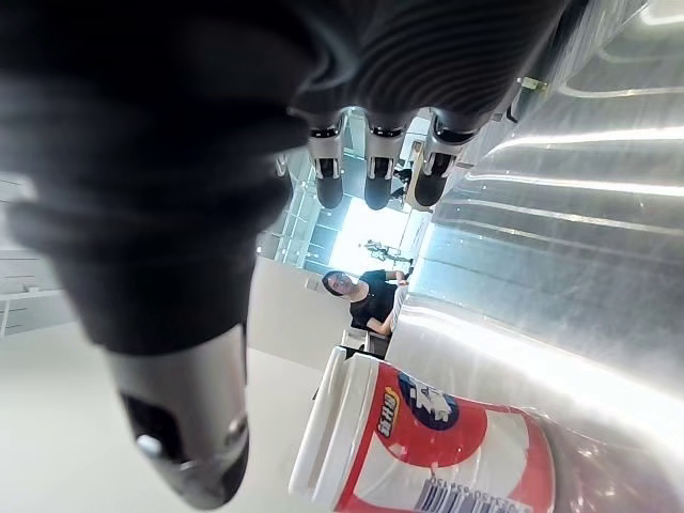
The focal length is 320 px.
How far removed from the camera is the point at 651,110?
142mm

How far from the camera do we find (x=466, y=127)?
4.05 inches

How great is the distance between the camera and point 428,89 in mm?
78

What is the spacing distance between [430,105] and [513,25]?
0.084 ft

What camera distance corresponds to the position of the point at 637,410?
0.351ft

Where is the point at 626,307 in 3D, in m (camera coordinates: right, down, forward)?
(0.114, 0.015, 0.125)

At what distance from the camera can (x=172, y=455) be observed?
67 mm

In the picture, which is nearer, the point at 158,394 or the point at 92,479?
the point at 158,394

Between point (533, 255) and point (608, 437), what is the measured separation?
0.367ft

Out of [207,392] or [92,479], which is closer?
[207,392]

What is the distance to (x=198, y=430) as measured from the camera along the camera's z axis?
0.220ft

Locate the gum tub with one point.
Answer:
(428,442)

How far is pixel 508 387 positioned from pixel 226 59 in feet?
0.646

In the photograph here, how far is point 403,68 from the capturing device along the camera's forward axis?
72 mm

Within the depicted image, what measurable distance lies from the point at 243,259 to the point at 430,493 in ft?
0.310

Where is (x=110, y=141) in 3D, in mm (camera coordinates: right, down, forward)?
(-30, -17, 43)

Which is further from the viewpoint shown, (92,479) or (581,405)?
(92,479)

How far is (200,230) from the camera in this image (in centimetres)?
5.3
